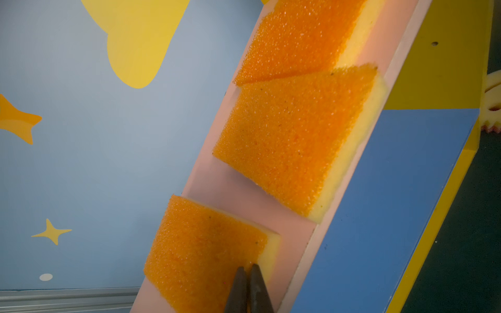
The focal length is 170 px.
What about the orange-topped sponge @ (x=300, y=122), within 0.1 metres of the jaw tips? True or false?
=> true
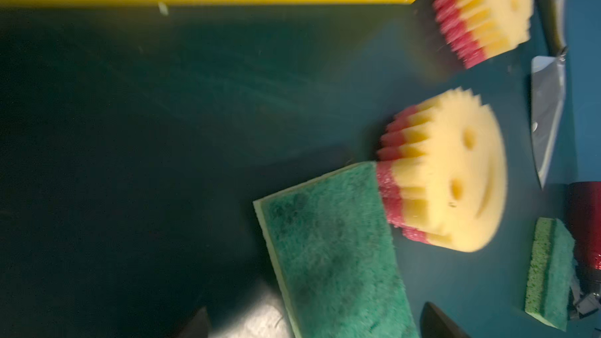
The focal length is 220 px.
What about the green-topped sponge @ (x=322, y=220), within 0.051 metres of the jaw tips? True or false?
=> true
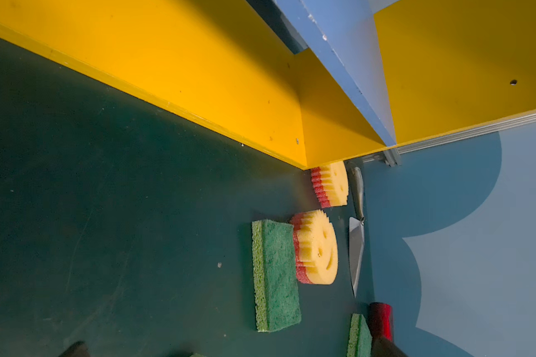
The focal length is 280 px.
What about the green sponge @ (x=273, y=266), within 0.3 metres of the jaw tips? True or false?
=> true
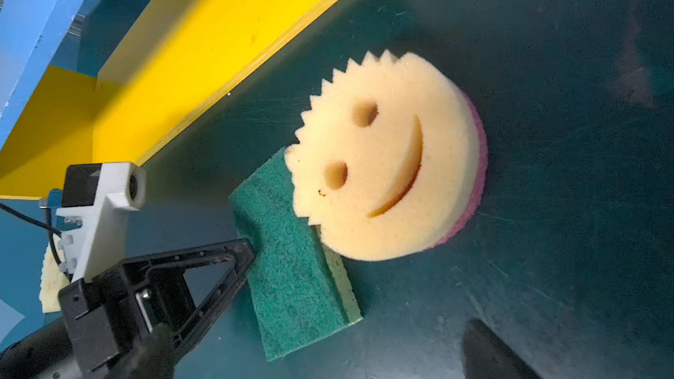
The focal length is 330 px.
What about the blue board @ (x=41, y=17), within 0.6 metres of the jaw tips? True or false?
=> true
